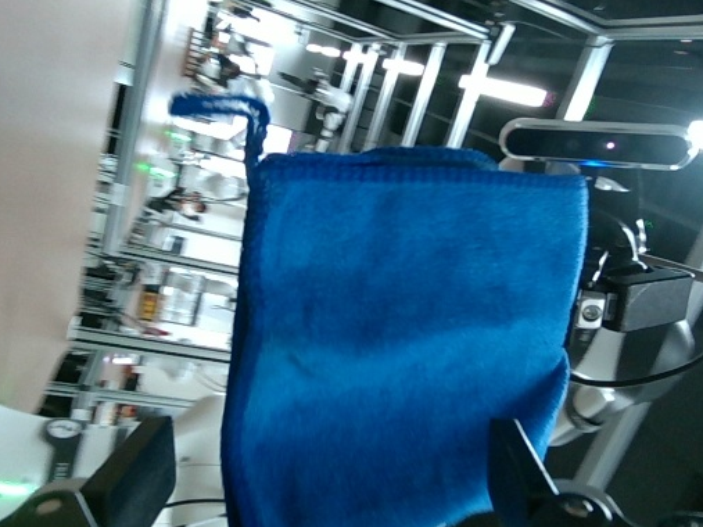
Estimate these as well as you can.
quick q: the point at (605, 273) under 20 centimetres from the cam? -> no
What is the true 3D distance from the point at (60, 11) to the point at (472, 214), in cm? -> 76.0 centimetres
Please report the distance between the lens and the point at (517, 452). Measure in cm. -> Roughly 12.8 centimetres.
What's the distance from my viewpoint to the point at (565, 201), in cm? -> 16.6 centimetres.
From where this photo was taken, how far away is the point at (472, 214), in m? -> 0.159 metres.
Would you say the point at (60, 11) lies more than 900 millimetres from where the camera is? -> no
